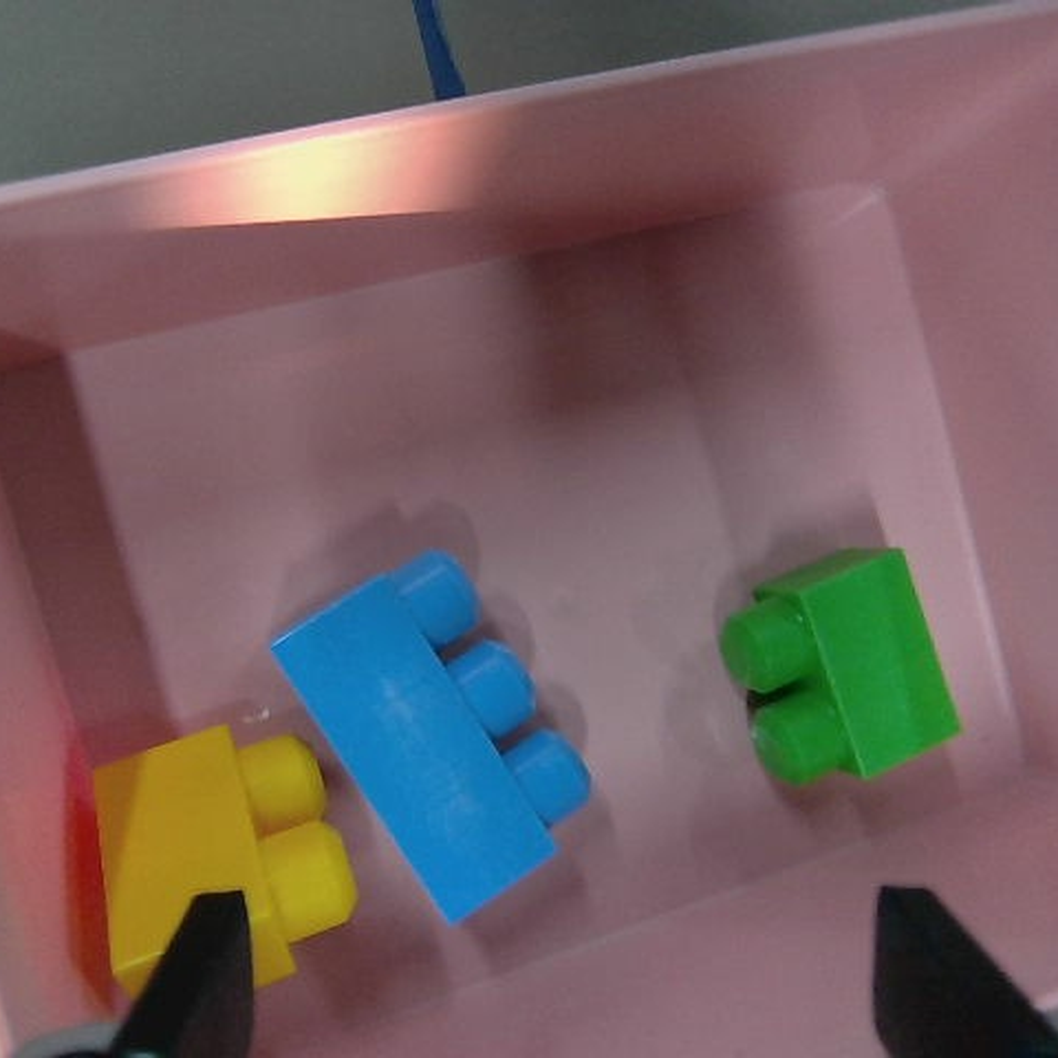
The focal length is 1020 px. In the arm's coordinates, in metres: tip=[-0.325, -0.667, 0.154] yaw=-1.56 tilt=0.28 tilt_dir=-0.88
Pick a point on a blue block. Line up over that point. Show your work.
Blue block: pixel (411, 721)
Where the gripper would land: (437, 770)
Gap right in the picture ≈ -0.007 m
Gap up in the picture ≈ 0.014 m
Picture right, in the arm's axes = (cos(yaw), sin(yaw)) = (cos(-1.56), sin(-1.56)) = (0.011, -1.000)
Picture up, in the arm's axes = (-sin(yaw), cos(yaw)) = (1.000, 0.011)
Move = gap right · picture right + gap up · picture up = -0.007 · (0.011, -1.000) + 0.014 · (1.000, 0.011) = (0.014, 0.007) m
New position = tip + move = (-0.325, -0.667) + (0.014, 0.007) = (-0.311, -0.660) m
Distance to move = √(0.014² + 0.007²) = 0.016 m
Lined up before moving (within 0.02 m)? 0.016 < 0.02, so yes
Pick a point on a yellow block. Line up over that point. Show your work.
Yellow block: pixel (201, 814)
Where the gripper would land: (437, 770)
Gap right in the picture ≈ -0.063 m
Gap up in the picture ≈ -0.009 m
Picture right, in the arm's axes = (cos(yaw), sin(yaw)) = (cos(-1.56), sin(-1.56)) = (0.011, -1.000)
Picture up, in the arm's axes = (-sin(yaw), cos(yaw)) = (1.000, 0.011)
Move = gap right · picture right + gap up · picture up = -0.063 · (0.011, -1.000) + (-0.009) · (1.000, 0.011) = (-0.010, 0.063) m
New position = tip + move = (-0.325, -0.667) + (-0.010, 0.063) = (-0.335, -0.604) m
Distance to move = √((-0.010)² + 0.063²) = 0.064 m
Lined up before moving (within 0.02 m)? 0.064 ≥ 0.02, so no
